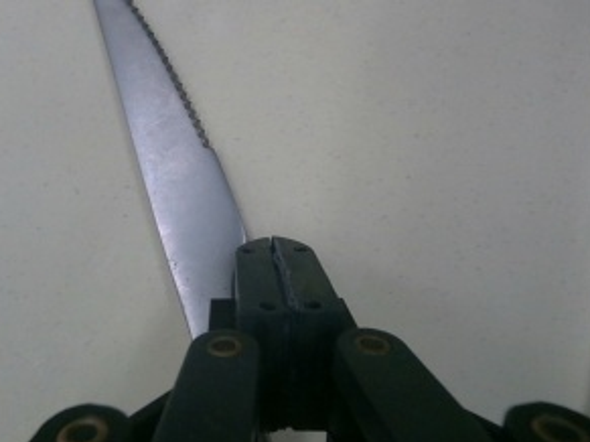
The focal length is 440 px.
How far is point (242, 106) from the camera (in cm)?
12.7
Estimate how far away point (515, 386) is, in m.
0.11
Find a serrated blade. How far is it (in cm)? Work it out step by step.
Position in the image: (175, 173)
Edge pixels: (141, 170), (210, 148)
Size in pixels = √((210 - 141)² + (170 - 148)²) = 72 px
Actual size ≈ 1.9 cm
Depth = focal length · actual size / size in pixels = 440 · 1.9 / 72 = 11.6 cm
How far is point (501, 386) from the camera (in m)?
0.11
